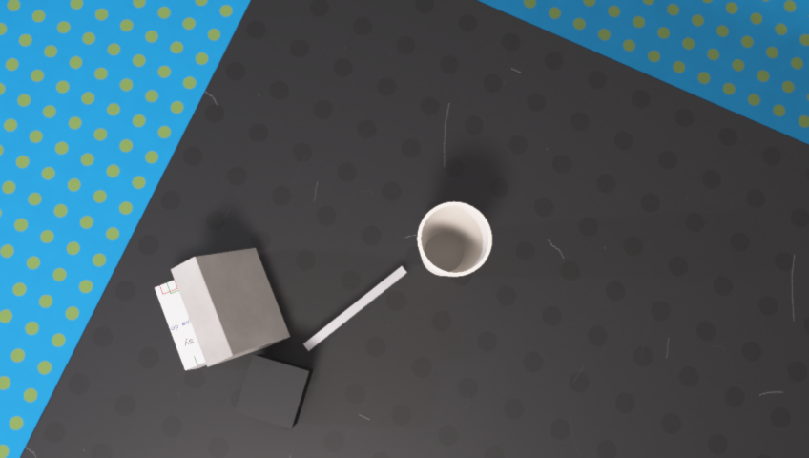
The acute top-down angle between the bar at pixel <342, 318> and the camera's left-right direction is 39 degrees.
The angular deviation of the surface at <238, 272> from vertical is 31 degrees.
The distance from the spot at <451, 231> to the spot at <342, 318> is 142mm.
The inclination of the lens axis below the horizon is 81 degrees.
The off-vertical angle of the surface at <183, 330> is 90 degrees.
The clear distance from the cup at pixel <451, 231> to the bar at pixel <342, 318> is 20mm.
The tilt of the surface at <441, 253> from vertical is 90 degrees.
